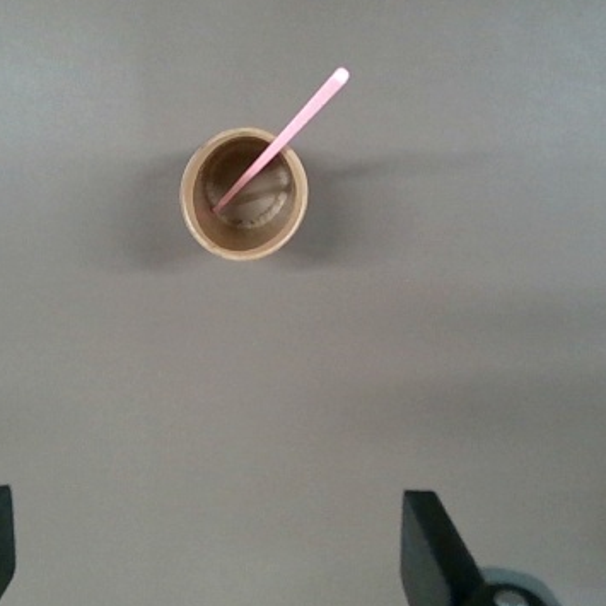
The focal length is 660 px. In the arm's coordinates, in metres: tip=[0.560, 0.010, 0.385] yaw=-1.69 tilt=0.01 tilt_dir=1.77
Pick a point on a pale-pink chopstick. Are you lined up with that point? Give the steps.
Pale-pink chopstick: at (338, 81)
Spot straight below the gripper: (243, 280)
Gap right in the image: about 0.051 m
Gap up in the image: about 0.128 m
Image right, in the arm's axes = (cos(yaw), sin(yaw)) = (cos(-1.69), sin(-1.69)) = (-0.119, -0.993)
Image up, in the arm's axes = (-sin(yaw), cos(yaw)) = (0.993, -0.119)
Move = gap right * image right + gap up * image up = 0.051 * (-0.119, -0.993) + 0.128 * (0.993, -0.119) = (0.121, -0.066) m
New position = tip + move = (0.560, 0.010) + (0.121, -0.066) = (0.681, -0.056) m
Length of the move = sqrt(0.121^2 + (-0.066)^2) = 0.138 m
Lined up (within 0.02 m)? 0.138 >= 0.02, so no
